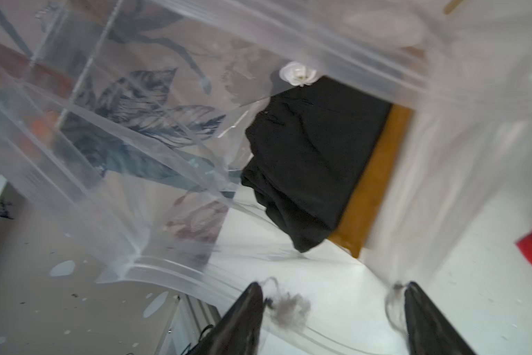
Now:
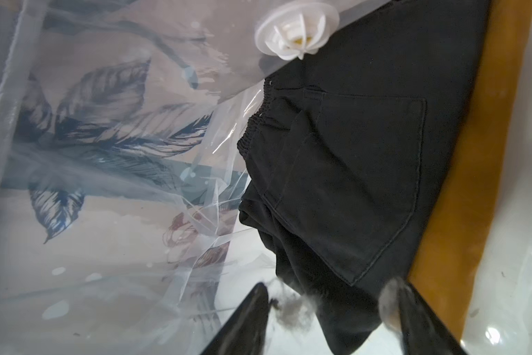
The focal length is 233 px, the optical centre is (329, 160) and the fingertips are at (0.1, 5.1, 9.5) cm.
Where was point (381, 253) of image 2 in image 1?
[332, 199]
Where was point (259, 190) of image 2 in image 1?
[258, 164]
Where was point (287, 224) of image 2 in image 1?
[277, 185]
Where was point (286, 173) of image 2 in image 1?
[279, 153]
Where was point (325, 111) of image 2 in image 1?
[311, 117]
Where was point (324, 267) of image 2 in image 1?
[298, 209]
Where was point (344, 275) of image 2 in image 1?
[310, 212]
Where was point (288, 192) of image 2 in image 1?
[280, 165]
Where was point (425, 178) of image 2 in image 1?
[358, 160]
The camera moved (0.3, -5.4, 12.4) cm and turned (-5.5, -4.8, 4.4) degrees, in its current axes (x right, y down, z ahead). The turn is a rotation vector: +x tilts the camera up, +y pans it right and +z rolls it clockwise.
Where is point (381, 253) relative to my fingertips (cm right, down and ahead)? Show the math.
Match in image 1: (332, 199)
Lens distortion: small
With the camera's turn undone = (332, 199) rotated by (5.5, 4.8, -4.4) degrees = (354, 175)
Disparity in y = 175 − 253 = -78 px
Pixels from centre = 175 − 160 = 15 px
Depth = (focal length × move down − pixels from centre × move ahead) / disparity = (233 × (-5.4) − 15 × 12.4) / (-78) = (-1258.2 − 186) / (-78) = -1444.2 / (-78) = 18.5 cm
Right of the camera ≈ 4.2 cm
Down from the camera ≈ 6.9 cm
From the fingertips = (right, down, depth) − fingertips = (4.2, 6.9, 18.5) − (0.1, 5.1, 9.5) = (4.1, 1.8, 9.0) cm
Between the fingers? no
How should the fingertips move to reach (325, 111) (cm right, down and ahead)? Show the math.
Match in image 1: (311, 117)
Lens distortion: small, but non-square pixels can throw off triangulation
Depth ≈ 23.8 cm
Right of the camera ≈ -0.4 cm
Down from the camera ≈ -4.6 cm
From the fingertips = (right, down, depth) − fingertips = (-0.4, -4.6, 23.8) − (0.1, 5.1, 9.5) = (-0.5, -9.7, 14.3) cm
Between the fingers? no
